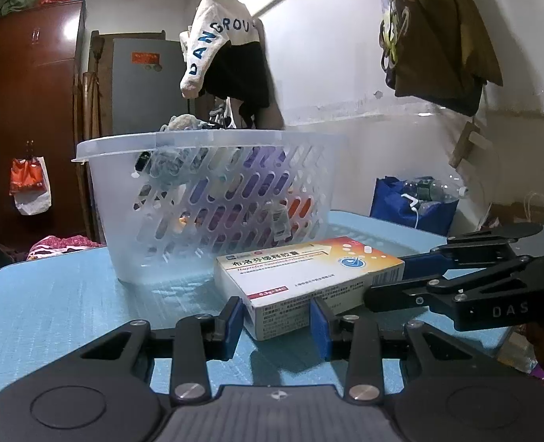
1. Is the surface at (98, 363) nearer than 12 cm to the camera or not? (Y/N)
Y.
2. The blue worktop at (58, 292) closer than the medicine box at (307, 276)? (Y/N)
N.
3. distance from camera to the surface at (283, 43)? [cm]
127.9 cm.
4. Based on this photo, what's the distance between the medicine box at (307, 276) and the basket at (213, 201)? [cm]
11.7 cm.
